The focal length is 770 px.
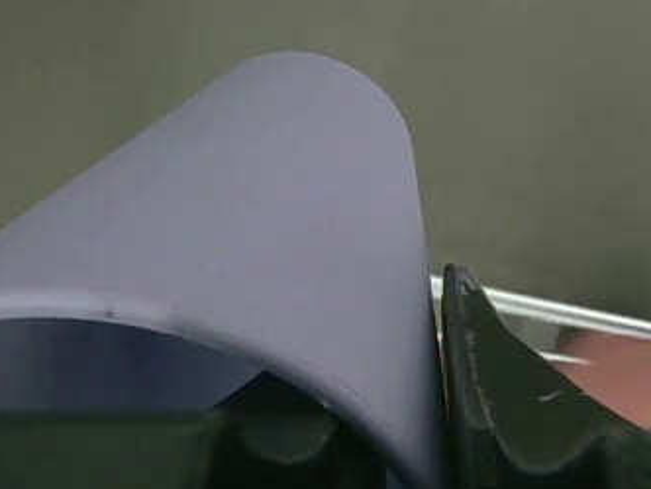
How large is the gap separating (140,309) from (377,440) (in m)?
0.029

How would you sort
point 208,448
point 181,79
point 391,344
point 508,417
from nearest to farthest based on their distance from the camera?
point 208,448 < point 508,417 < point 391,344 < point 181,79

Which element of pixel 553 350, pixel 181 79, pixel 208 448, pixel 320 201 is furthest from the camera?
pixel 553 350

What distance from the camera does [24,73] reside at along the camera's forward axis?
15.21 inches

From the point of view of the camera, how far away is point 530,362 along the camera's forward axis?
0.314ft

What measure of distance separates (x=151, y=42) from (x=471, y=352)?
0.337 meters

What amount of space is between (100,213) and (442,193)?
13.67 inches

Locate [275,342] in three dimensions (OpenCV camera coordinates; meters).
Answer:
(-0.005, 0.011, 0.086)

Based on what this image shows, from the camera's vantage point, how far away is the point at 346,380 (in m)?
0.087

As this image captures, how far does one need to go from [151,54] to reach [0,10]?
0.072m

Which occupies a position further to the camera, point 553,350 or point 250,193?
point 553,350

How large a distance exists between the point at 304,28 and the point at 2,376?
1.022ft

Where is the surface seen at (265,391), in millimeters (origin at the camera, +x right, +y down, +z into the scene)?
(-7, 17, 90)

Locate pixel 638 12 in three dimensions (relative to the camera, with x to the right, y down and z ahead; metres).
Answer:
(0.196, -0.145, 0.453)

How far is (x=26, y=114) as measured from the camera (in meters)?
0.389

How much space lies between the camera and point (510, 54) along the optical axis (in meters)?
0.438

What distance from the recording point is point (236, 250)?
100 millimetres

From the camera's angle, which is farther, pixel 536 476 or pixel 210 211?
pixel 210 211

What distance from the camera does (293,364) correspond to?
3.34 inches

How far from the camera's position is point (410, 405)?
3.74 inches

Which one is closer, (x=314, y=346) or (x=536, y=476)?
(x=536, y=476)

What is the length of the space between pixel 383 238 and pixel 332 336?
39 mm

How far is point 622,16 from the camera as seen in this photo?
0.451 metres
